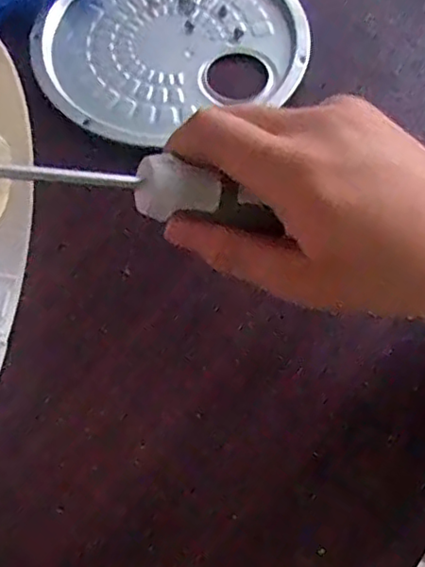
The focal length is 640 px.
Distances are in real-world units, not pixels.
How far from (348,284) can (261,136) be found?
6.2 centimetres

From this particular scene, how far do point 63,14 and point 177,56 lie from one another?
0.283 ft

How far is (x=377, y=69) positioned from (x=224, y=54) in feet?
0.357

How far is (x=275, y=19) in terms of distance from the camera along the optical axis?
0.445 m

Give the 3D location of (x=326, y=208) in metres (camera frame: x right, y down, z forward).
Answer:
(0.038, -0.025, 0.213)

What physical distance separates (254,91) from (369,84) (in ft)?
0.291

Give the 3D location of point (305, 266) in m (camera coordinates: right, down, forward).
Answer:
(0.033, -0.006, 0.227)

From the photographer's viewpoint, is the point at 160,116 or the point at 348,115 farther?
the point at 160,116

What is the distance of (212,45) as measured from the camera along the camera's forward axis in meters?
0.438

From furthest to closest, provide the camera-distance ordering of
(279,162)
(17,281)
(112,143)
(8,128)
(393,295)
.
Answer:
(112,143)
(17,281)
(8,128)
(393,295)
(279,162)

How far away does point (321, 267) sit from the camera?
0.743 ft

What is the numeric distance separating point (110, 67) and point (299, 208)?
26.7 centimetres

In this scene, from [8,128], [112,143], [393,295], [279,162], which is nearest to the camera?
[279,162]

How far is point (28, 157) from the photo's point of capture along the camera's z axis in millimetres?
319

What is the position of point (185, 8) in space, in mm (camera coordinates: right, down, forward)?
(-19, -196, 453)

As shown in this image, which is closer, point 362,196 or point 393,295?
point 362,196

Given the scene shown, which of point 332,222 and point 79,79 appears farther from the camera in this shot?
point 79,79

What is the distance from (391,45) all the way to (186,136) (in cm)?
28.6

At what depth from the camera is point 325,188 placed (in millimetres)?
210

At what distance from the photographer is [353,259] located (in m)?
0.225

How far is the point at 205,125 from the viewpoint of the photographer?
8.57 inches

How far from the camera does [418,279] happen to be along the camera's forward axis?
0.763ft

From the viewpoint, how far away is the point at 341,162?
0.213 m
